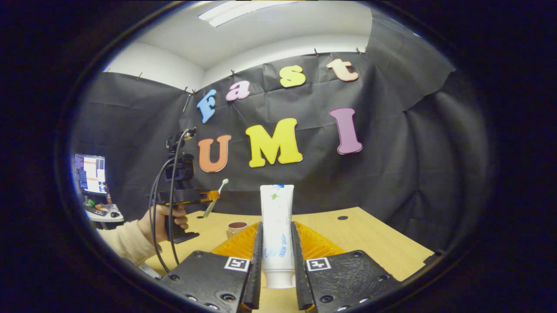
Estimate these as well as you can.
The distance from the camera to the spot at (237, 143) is ninety-eight centimetres.
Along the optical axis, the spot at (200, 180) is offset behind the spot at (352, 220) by fifty centimetres.
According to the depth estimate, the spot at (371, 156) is sixty-seven centimetres from the camera.
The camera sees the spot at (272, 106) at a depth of ninety-four centimetres.
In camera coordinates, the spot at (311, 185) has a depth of eighty centimetres.
